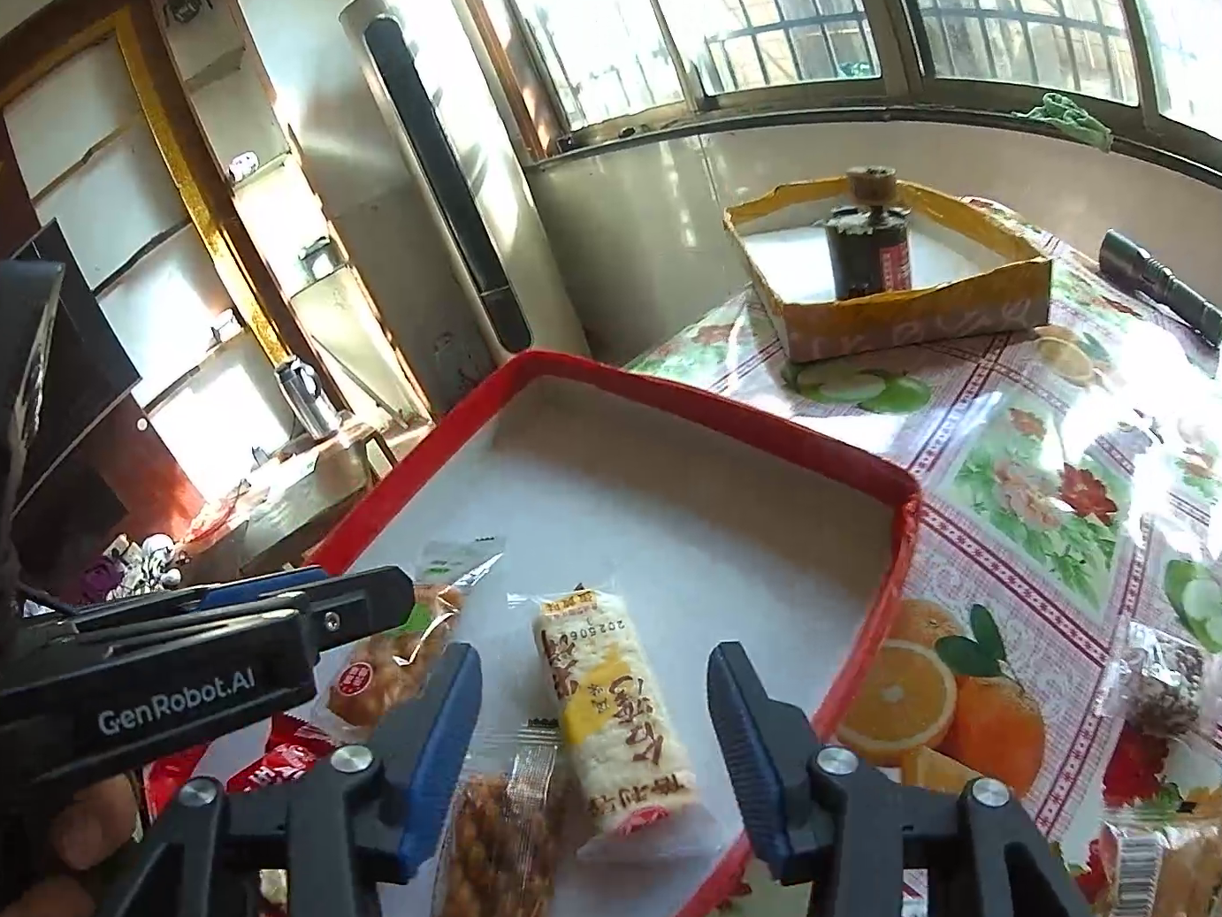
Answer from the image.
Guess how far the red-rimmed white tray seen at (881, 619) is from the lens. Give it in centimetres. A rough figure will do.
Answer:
14
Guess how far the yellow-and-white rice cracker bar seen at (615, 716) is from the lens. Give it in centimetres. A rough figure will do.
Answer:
15
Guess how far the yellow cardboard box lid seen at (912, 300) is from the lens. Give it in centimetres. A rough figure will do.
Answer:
23
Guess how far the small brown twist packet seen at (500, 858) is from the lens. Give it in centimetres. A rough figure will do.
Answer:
14
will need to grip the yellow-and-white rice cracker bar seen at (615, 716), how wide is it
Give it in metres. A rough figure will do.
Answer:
0.03
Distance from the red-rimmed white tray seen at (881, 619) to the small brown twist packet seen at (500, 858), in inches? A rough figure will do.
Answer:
5
